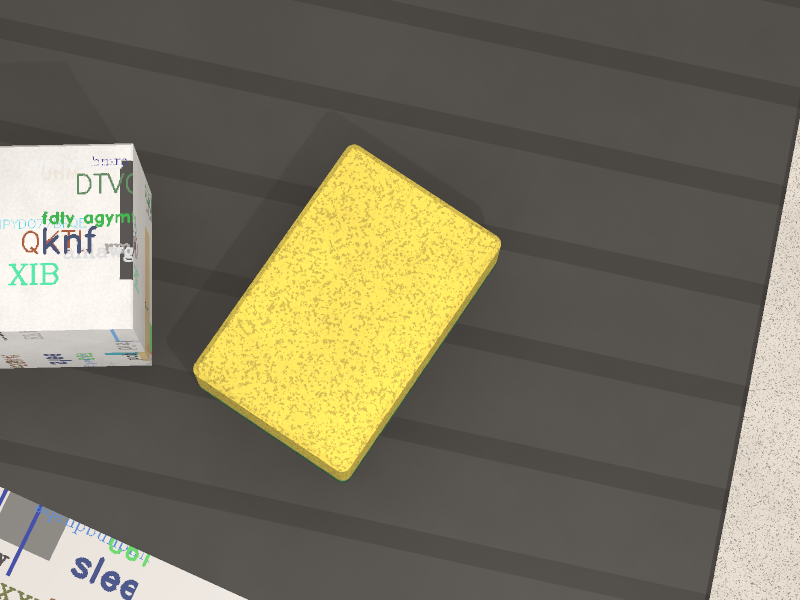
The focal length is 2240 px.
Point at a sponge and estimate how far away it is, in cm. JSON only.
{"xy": [347, 313], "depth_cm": 82.1}
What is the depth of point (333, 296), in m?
0.822
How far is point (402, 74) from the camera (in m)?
0.876
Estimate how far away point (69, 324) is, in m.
0.779
